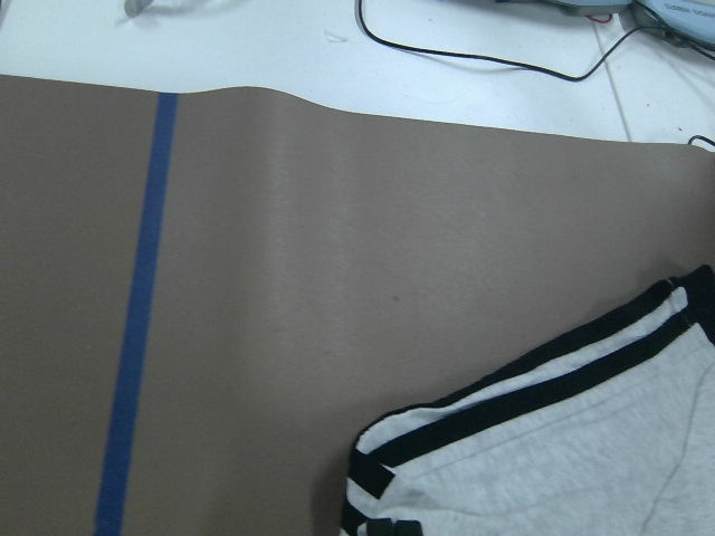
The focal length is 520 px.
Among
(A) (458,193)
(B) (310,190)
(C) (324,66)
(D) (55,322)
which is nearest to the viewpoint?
(D) (55,322)

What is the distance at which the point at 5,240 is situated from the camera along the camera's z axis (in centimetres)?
23.5

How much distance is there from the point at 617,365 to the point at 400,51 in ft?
1.131

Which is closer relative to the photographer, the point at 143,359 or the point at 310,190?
the point at 143,359

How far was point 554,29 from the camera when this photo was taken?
54.8cm

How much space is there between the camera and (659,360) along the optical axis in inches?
11.34

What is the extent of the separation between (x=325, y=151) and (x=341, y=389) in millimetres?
133

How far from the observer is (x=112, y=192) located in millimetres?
255

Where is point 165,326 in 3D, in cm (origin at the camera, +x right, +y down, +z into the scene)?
(-8.7, 2.5, 23.6)

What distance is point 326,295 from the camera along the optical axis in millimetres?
260

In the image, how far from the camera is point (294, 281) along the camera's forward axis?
0.258m

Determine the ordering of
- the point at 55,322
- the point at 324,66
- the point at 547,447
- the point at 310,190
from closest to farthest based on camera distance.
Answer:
the point at 55,322 → the point at 547,447 → the point at 310,190 → the point at 324,66

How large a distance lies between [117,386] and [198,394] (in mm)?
33

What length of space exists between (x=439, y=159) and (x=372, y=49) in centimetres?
22.2

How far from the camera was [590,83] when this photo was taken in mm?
527

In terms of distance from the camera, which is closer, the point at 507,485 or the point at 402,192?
the point at 507,485

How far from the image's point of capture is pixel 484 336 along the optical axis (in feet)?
0.889

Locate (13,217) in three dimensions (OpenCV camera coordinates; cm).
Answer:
(-15.9, -2.5, 24.0)

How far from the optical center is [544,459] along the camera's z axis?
0.248 meters

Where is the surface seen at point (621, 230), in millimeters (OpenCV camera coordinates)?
(163, -25, 320)

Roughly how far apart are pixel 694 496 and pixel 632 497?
3.3cm

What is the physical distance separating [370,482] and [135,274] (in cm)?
14.1

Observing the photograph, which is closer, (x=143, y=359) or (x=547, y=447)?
(x=143, y=359)
